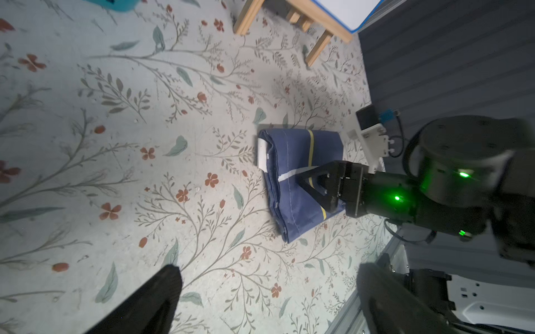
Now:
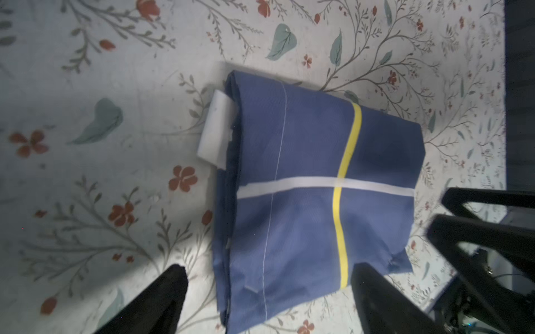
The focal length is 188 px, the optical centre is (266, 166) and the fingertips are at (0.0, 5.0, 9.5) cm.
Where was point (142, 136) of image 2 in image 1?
[195, 155]
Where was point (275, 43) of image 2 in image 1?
[256, 116]
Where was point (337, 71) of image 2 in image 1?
[289, 119]
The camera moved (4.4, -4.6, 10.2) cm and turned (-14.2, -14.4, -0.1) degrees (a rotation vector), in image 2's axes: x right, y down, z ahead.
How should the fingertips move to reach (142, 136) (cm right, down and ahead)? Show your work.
In image 1: (195, 155)
Lens distortion: small
With the camera's turn undone = (195, 155) rotated by (14.2, 14.4, 0.1) degrees = (244, 108)
Shift in x = 244 − 142 = 102 px
Pixels from centre = 244 − 266 = -22 px
Depth = (focal length × move right − pixels from centre × move ahead) ÷ shift = (188 × 4.4 − (-22) × 10.2) ÷ 102 = (827.2 − (-224.4)) ÷ 102 = 1051.6 ÷ 102 = 10.3 cm
Right of the camera = (x − centre x) × depth ÷ focal length = (142 − 266) × 10.3 ÷ 188 = -6.8 cm
Down from the camera = (y − centre y) × depth ÷ focal length = (136 − 166) × 10.3 ÷ 188 = -1.6 cm
From the fingertips = (right, down, depth) − fingertips = (-6.8, -1.6, 10.3) − (0.0, 5.0, 9.5) = (-6.8, -6.6, 0.8) cm
If I closed now, would that point be between the fingertips? no
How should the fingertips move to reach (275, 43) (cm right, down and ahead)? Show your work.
In image 1: (256, 116)
Lens distortion: small
With the camera's turn undone = (256, 116) rotated by (14.2, 14.4, 0.1) degrees = (306, 60)
Shift in x = 306 − 275 = 31 px
Pixels from centre = 306 − 266 = 40 px
Depth = (focal length × move right − pixels from centre × move ahead) ÷ shift = (188 × 4.4 − 40 × 10.2) ÷ 31 = (827.2 − 408) ÷ 31 = 419.2 ÷ 31 = 13.5 cm
Right of the camera ≈ 0.7 cm
Down from the camera ≈ -8.3 cm
From the fingertips = (right, down, depth) − fingertips = (0.7, -8.3, 13.5) − (0.0, 5.0, 9.5) = (0.7, -13.3, 4.0) cm
If I closed now, would that point be between the fingertips? no
